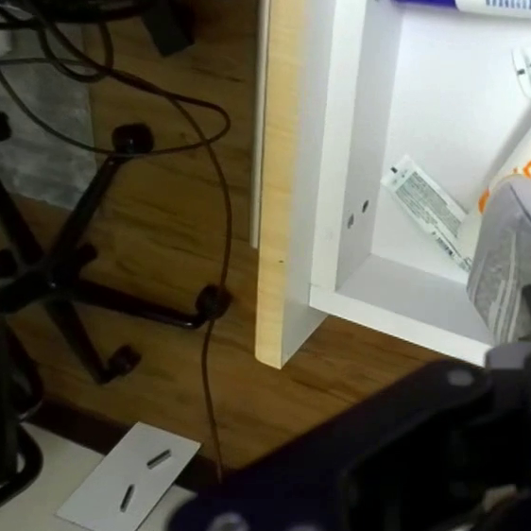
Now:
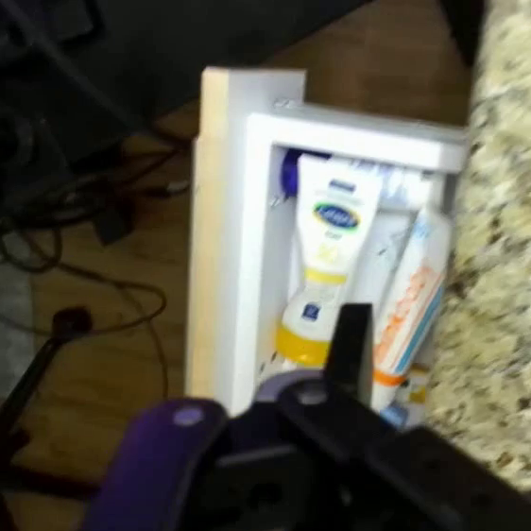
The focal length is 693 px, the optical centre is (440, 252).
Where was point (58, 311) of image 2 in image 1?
[117, 126]
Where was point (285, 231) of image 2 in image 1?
[388, 37]
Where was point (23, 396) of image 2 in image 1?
[87, 212]
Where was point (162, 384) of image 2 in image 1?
[225, 211]
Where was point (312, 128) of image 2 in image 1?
out of view
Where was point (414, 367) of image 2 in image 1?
out of view
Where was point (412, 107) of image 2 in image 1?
out of view
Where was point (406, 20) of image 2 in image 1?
out of view
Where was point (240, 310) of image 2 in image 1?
[327, 145]
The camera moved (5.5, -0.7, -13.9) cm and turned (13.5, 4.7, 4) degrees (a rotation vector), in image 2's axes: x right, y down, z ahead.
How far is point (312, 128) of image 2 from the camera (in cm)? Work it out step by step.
Match in image 1: out of view, so can't triangulate
Depth by eye ≈ 45.7 cm
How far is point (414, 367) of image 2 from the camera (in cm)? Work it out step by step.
Match in image 1: out of view, so can't triangulate
Depth by eye ≈ 53.9 cm
